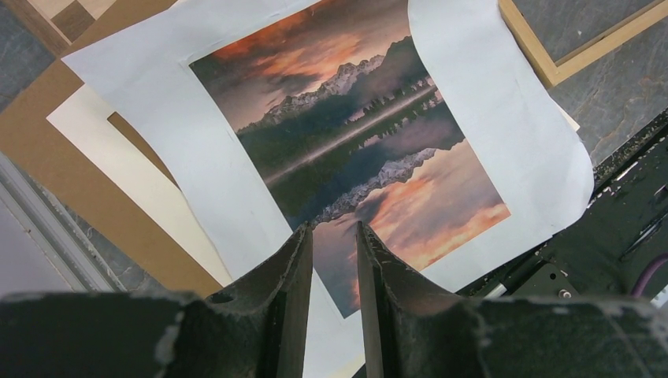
Check: the point at (372, 52) nearer than 0.16 metres to camera? Format: JSON
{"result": false}
depth check: the point at (447, 334) vs the point at (232, 107), which is farther
Format: JSON
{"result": "point at (232, 107)"}
How far away from the viewer does the point at (460, 109) sit in m? Format: JSON
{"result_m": 0.353}
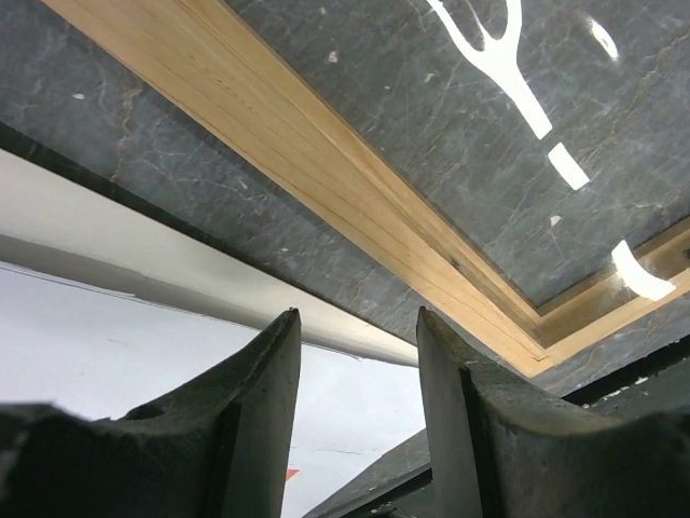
Check: the point at (523, 411) nearer than 0.1 metres to camera? Format: JSON
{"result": true}
depth check: the point at (114, 400) vs the point at (603, 110), which is farther
Format: JSON
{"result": "point at (114, 400)"}
How far away from the viewer does the point at (382, 484) sit in m? Format: JSON
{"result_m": 0.292}
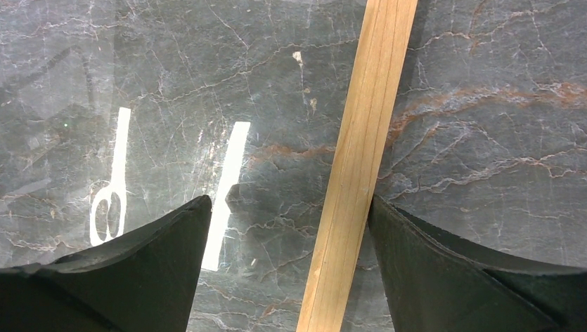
Check: the point at (394, 238) nearer than 0.076 metres to camera? Format: JSON
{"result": false}
depth check: the point at (108, 154) vs the point at (334, 173), which is farther
Format: JSON
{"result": "point at (108, 154)"}
How far away from the viewer does the point at (552, 205) sit in m? Format: JSON
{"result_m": 0.139}
